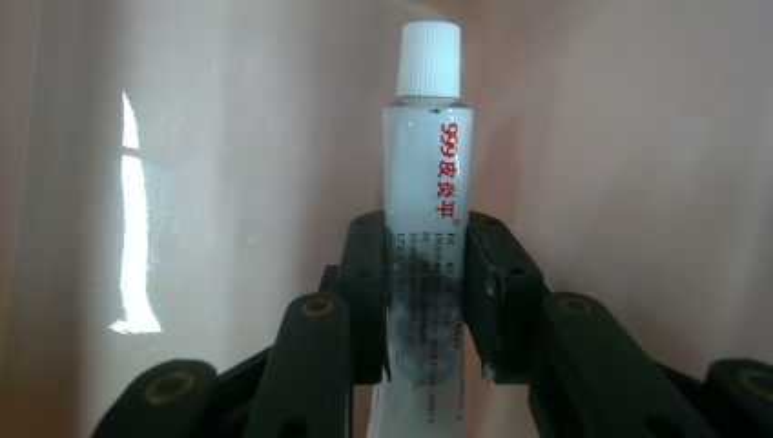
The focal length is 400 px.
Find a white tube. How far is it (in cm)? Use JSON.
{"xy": [427, 210], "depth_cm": 9.4}
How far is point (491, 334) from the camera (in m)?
0.079
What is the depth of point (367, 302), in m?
0.076
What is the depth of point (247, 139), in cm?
14.8
